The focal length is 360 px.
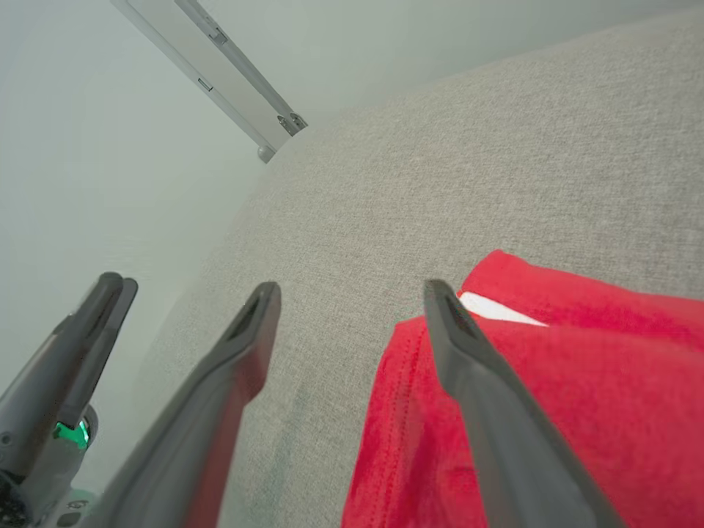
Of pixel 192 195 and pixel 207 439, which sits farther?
pixel 192 195

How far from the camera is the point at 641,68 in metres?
0.223

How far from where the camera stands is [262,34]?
0.826 metres

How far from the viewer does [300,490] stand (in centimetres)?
21.7

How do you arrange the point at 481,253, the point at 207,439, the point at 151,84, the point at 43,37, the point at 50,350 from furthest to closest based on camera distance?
the point at 151,84 > the point at 43,37 > the point at 481,253 > the point at 50,350 > the point at 207,439

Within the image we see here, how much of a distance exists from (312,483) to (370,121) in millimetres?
355

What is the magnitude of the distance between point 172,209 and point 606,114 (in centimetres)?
76.1

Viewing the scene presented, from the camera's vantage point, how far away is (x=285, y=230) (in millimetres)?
384

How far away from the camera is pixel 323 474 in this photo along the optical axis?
0.690 feet

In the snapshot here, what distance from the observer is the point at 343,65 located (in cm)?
79.7

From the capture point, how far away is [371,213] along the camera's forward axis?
30.3 centimetres

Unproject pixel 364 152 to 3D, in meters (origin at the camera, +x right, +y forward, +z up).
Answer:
(0.013, 0.372, 0.114)

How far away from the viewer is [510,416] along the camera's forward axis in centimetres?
6.8

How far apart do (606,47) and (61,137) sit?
2.641 feet

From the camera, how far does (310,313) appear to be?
0.937 ft

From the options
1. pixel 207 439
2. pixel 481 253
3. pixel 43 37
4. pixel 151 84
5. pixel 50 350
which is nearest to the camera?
pixel 207 439

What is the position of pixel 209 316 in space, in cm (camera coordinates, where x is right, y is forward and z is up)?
(-15.7, 39.3, -5.8)

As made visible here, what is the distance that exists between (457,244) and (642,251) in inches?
3.65

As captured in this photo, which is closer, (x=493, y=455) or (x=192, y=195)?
(x=493, y=455)

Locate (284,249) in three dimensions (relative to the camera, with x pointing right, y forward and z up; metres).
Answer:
(-0.068, 0.365, 0.014)

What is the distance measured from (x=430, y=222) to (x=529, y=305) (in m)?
0.107

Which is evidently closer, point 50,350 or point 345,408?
point 50,350

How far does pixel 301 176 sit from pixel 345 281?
0.206 meters
